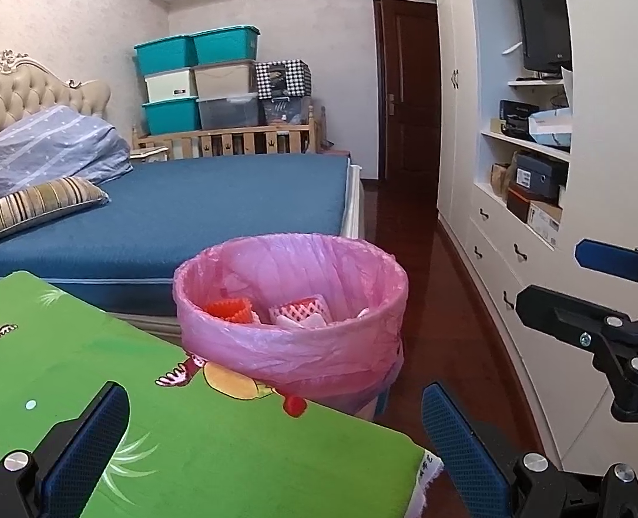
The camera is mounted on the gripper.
The camera sees the point at (74, 225) at a depth of 3 feet.
In this image, the point at (83, 224) is behind the point at (76, 480) by roughly 3 feet.
The distance from the camera to the point at (378, 10) is 10 feet.
The image puts the point at (412, 102) at a depth of 11 feet.
The real-world distance between the point at (74, 225) and the point at (412, 102) is approximately 11 feet.
Weighing the point at (77, 13) against the point at (115, 57) for camera distance, the nearer is the point at (77, 13).
A straight line from the point at (378, 10) to the point at (77, 13) would be 9 feet long.
The distance separating the point at (115, 57) and the point at (76, 480) is roughly 12 feet.
